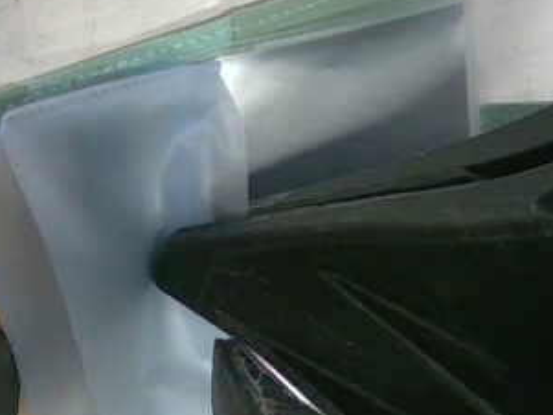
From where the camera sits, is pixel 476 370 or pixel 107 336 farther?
pixel 107 336

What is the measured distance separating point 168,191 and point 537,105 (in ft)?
0.332

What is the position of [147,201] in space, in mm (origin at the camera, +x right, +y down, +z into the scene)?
(-26, -1, 160)

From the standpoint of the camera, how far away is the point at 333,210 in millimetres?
151

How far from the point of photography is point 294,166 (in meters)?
0.182

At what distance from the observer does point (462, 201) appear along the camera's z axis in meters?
0.137

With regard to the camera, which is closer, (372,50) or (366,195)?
(366,195)

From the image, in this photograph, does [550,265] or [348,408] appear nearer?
[550,265]

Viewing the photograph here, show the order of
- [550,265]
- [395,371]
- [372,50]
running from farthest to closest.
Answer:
1. [372,50]
2. [395,371]
3. [550,265]

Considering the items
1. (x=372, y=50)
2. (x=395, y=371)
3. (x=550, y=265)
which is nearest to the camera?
(x=550, y=265)

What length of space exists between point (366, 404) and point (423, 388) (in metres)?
0.012

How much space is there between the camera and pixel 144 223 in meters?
0.161

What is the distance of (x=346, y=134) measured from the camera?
0.187 metres

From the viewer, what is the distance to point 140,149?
0.155m

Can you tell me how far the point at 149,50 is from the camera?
0.513ft

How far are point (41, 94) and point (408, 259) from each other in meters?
0.072

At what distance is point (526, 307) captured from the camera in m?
0.133

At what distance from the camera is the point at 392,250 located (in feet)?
0.454

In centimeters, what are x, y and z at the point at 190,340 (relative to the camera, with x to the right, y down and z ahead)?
(-2.0, 3.0, 18.0)

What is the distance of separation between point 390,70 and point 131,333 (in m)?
0.083

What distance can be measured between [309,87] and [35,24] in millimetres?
62

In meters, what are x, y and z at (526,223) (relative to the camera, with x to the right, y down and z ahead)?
(0.036, 0.003, 0.125)

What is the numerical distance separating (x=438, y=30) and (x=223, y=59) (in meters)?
0.054
